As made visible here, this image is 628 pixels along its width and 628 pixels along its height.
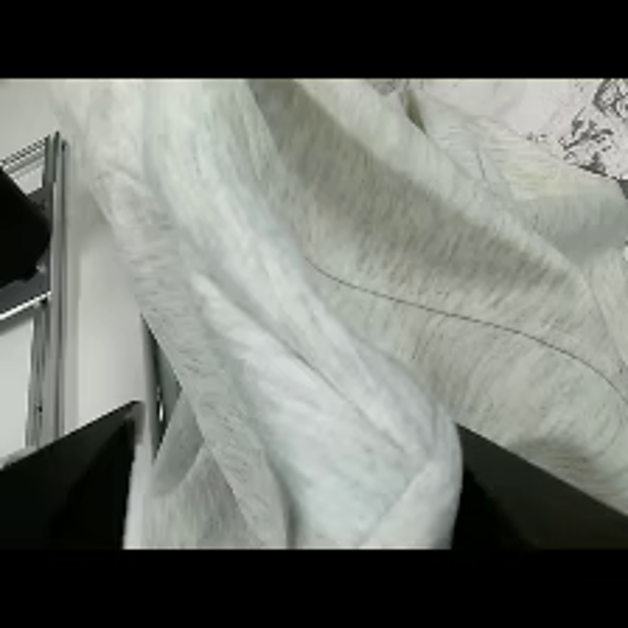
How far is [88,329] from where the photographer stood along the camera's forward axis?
1.983ft

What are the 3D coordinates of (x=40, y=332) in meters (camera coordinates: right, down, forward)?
(-0.227, -0.016, 0.630)

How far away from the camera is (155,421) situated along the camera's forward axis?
50.5 centimetres

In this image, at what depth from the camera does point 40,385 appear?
586mm

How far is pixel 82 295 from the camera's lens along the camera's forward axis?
63.8cm

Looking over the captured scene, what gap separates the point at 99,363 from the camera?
1.880 ft

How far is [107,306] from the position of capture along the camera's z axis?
611 millimetres

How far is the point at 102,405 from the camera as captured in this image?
1.773 feet

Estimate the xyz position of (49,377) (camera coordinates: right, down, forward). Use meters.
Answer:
(-0.204, 0.026, 0.588)

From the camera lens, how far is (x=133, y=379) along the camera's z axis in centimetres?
54.3

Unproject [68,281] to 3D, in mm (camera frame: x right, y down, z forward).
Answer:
(-209, -68, 661)

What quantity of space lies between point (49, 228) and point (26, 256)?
43 millimetres

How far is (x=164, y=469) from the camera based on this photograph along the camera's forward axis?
0.456 m
